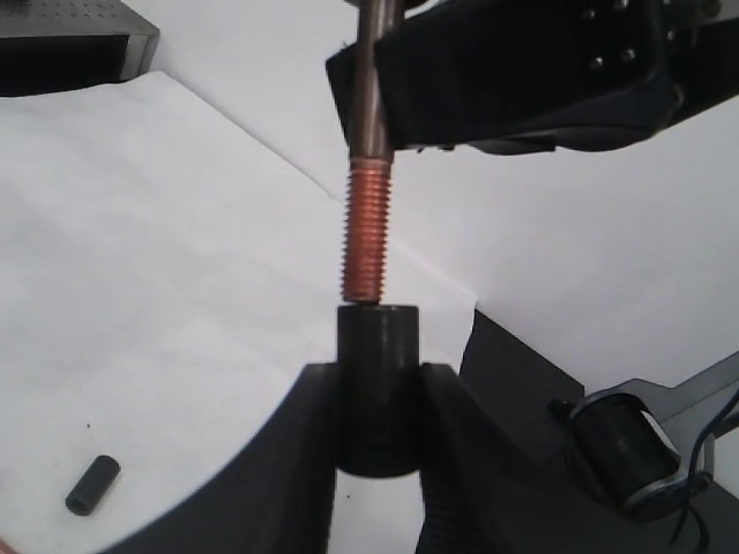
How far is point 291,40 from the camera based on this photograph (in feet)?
2.519

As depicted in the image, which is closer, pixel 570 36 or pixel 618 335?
pixel 570 36

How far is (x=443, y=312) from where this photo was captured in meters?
0.743

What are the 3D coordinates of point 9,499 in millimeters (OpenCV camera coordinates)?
(-207, 142, 329)

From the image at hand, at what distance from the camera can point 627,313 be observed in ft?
2.412

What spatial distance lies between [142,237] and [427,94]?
484mm

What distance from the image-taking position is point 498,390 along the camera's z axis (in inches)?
26.47

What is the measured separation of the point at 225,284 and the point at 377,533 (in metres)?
0.267

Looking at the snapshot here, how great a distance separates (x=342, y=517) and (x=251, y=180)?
0.448m

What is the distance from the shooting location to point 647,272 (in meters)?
0.707

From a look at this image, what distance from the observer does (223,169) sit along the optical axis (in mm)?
729

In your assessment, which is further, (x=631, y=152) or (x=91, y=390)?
(x=631, y=152)

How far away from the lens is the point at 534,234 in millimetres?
743

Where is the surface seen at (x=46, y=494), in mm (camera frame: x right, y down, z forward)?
(-192, 144, 341)

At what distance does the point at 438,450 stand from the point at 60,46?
2.474 feet

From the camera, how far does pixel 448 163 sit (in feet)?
2.463

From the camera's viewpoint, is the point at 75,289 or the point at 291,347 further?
the point at 291,347

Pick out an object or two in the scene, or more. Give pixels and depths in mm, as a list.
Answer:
- held bolt (364,231): 118 mm
- held sleeve (375,339): 110 mm
